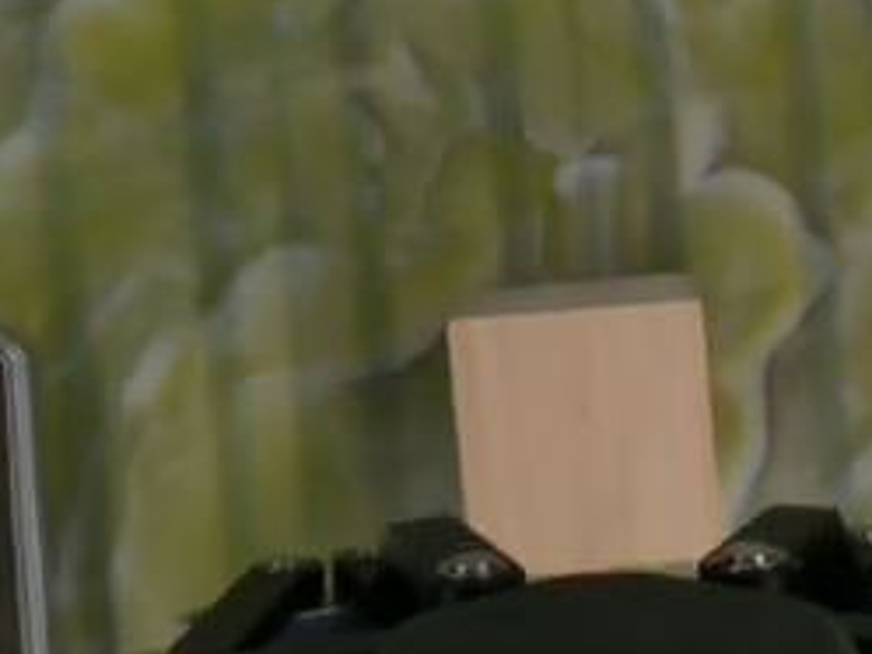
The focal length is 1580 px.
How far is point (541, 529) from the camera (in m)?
0.368
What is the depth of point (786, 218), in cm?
42.5
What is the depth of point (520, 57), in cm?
42.2
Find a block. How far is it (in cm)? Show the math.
Position in the image: (583, 358)
Edge pixels: (461, 438), (708, 415)
Span in the image = √((708 - 461)² + (438 - 415)²) = 248 px
Physical span ≈ 5.8 cm
Depth = focal length × physical span / span in the image = 1580 × 5.8 / 248 = 37.0 cm
